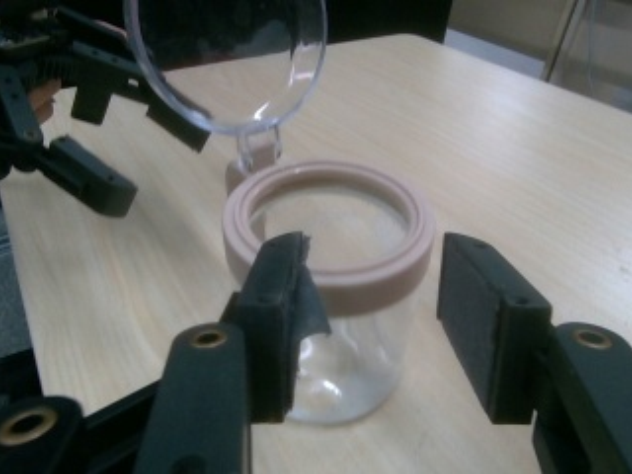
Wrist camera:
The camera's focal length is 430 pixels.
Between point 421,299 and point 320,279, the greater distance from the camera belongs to point 421,299.
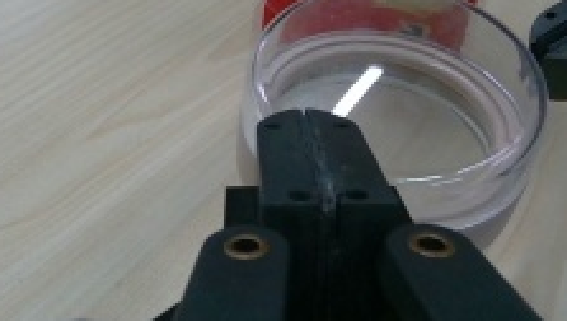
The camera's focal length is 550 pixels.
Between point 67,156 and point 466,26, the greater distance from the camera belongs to point 67,156.
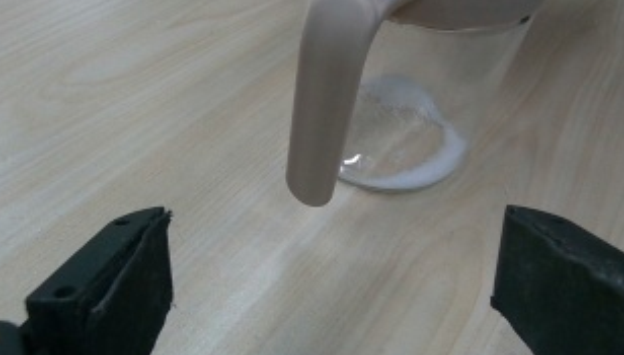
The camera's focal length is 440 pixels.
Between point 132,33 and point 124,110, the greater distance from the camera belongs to point 132,33.
